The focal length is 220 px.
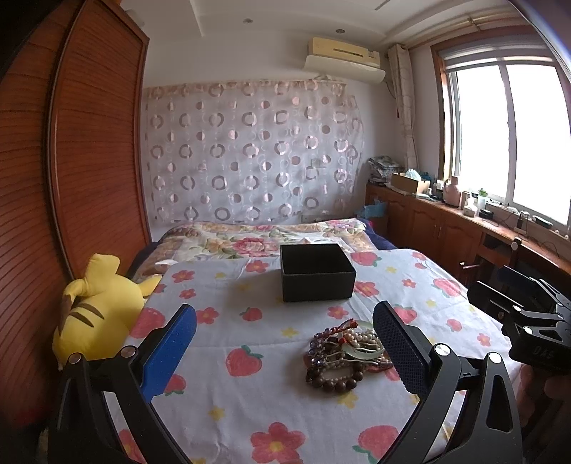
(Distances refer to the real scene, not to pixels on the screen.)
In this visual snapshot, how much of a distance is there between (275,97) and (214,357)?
2.206 meters

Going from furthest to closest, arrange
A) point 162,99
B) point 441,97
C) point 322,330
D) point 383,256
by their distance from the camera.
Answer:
point 162,99
point 441,97
point 383,256
point 322,330

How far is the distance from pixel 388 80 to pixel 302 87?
1.079 metres

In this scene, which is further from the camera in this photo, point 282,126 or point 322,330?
point 282,126

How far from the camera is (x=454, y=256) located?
1.194 metres

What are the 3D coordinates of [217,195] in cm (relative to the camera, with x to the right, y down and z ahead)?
(-67.2, -47.5, 208.4)

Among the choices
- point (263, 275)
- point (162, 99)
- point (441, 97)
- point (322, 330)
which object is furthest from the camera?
point (162, 99)

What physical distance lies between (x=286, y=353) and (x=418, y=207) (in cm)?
172.8

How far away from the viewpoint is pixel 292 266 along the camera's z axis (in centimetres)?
47.0

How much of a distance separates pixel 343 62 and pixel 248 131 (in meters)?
1.201

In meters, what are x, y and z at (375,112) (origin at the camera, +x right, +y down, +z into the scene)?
(1.009, -1.465, 2.000)

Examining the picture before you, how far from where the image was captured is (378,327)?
0.323 ft

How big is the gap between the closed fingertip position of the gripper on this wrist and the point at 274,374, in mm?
168

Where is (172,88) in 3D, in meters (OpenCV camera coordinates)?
(-1.126, -1.538, 1.566)

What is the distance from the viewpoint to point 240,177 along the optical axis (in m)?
2.058

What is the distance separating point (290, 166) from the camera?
82.91 inches

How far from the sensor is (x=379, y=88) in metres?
1.893

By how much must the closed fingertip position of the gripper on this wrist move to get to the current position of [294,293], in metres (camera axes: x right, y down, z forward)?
(0.016, 0.051, 0.234)

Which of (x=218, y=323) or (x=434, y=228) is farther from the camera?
(x=434, y=228)

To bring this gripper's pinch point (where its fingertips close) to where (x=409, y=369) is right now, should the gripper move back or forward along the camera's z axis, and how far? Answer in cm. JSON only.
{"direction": "back", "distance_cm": 6.6}

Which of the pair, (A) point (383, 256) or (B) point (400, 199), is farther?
(B) point (400, 199)

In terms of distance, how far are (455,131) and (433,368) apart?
233.8 centimetres

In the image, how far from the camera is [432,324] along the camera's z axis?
29.4 centimetres

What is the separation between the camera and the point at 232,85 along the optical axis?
168.6cm

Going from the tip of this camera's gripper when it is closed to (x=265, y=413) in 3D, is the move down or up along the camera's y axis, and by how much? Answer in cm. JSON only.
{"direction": "down", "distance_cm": 15.1}

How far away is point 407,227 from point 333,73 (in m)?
1.732

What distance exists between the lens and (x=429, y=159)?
174.6 centimetres
